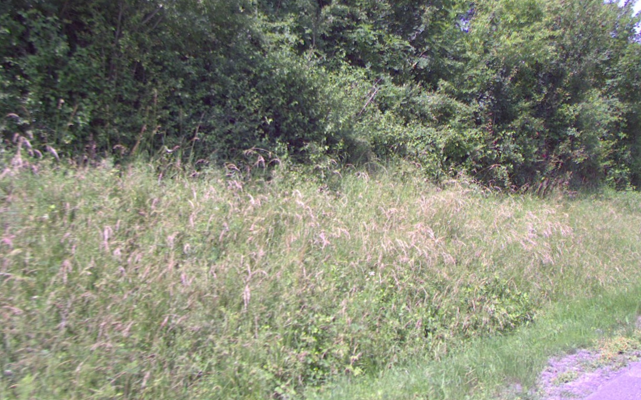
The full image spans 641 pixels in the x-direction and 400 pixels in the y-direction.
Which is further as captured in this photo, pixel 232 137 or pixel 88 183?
pixel 232 137

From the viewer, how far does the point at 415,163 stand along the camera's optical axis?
10.8m

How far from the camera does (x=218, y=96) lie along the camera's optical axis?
7.69 metres

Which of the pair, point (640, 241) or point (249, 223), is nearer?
point (249, 223)

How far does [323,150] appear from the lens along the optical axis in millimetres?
9635

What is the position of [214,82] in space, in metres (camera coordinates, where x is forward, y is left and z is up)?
(7.71, 1.57, 1.68)

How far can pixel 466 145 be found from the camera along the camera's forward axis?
11.9 metres

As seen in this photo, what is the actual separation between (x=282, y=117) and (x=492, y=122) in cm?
554

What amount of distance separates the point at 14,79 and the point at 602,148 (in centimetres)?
1617

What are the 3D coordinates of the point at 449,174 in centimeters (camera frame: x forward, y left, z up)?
(1193, -285, 55)

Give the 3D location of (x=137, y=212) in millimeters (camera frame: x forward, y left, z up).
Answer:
(5455, 1944, -128)

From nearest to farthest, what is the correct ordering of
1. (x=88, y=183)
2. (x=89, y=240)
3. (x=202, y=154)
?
(x=89, y=240)
(x=88, y=183)
(x=202, y=154)

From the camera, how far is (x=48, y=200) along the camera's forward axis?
5114mm

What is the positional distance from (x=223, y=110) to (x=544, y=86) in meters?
9.14

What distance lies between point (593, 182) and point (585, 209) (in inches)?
170

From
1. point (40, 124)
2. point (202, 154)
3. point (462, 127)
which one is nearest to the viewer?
point (40, 124)

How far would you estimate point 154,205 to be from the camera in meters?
5.77

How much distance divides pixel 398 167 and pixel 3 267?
24.3ft

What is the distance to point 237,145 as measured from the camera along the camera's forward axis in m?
7.84

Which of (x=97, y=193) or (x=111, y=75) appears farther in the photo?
(x=111, y=75)

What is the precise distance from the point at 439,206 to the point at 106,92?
5359 millimetres

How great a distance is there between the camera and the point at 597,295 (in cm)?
811

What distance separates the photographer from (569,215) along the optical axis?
39.8 feet
